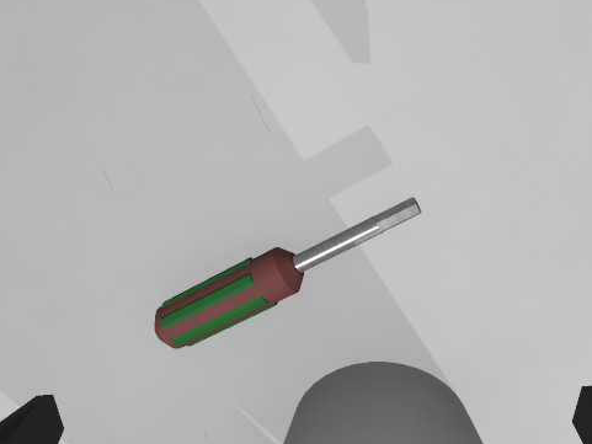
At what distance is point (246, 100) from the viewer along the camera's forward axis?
0.409 feet

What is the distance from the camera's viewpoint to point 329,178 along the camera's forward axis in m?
0.13

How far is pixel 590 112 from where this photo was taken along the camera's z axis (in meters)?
0.12

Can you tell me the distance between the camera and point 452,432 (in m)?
0.12

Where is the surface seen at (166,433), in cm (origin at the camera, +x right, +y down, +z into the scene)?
(-4.1, 6.7, 16.5)

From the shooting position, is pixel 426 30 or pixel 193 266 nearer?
pixel 426 30

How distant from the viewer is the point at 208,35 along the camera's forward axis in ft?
0.39

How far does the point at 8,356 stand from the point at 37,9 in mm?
102

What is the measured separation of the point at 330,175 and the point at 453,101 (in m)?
0.03

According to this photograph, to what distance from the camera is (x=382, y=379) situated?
0.451ft

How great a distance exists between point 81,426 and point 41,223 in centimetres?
7.1

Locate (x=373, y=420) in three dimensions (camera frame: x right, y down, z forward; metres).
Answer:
(0.018, 0.046, 0.120)

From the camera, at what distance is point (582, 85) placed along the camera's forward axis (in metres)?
0.12

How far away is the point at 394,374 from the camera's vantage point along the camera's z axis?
14.0 centimetres

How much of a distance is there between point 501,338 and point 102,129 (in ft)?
0.38
